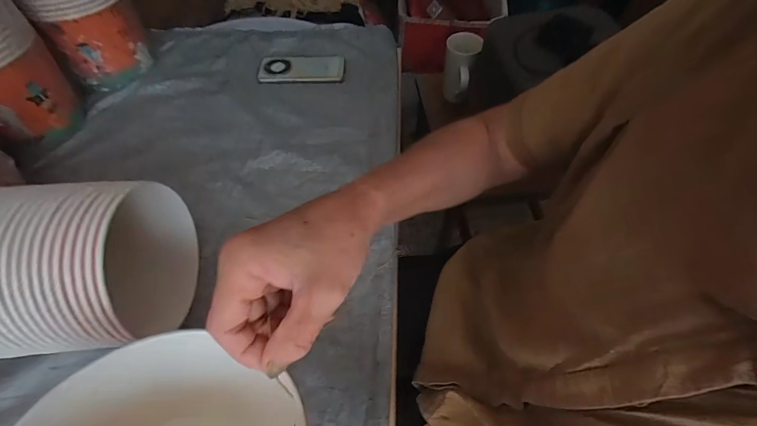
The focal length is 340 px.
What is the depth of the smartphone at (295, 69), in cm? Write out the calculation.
Edge pixels: (258, 70), (344, 69)
Real span across the view: about 16.6 cm
Span in pixels = sqrt((344 - 258)^2 + (70 - 69)^2) = 86 px
Depth = focal length * real span / span in pixels = 340 * 16.6 / 86 = 65.6 cm
